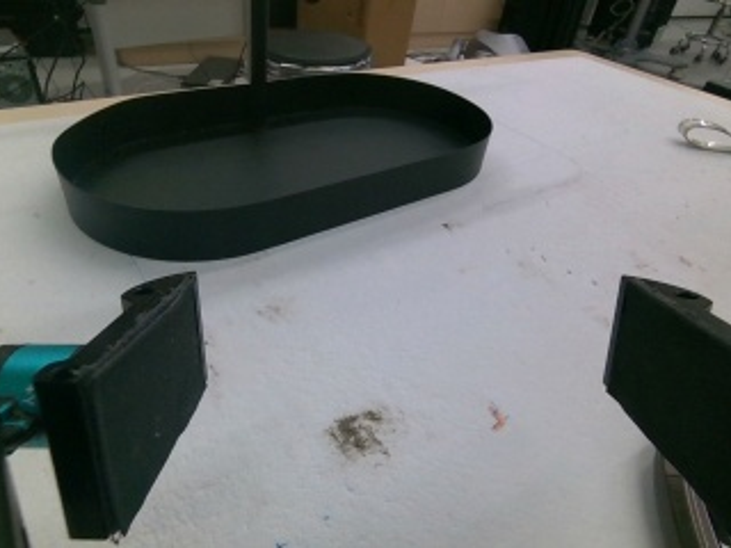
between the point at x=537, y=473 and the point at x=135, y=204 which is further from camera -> The point at x=135, y=204
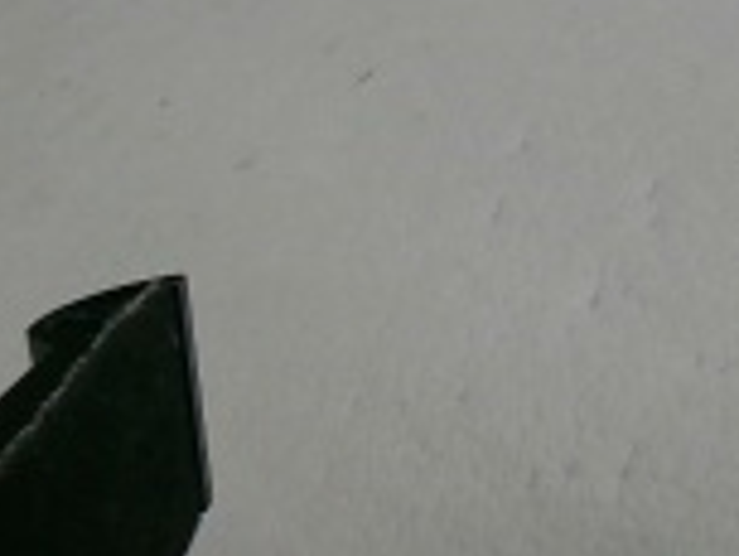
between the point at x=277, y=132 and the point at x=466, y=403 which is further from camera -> The point at x=277, y=132
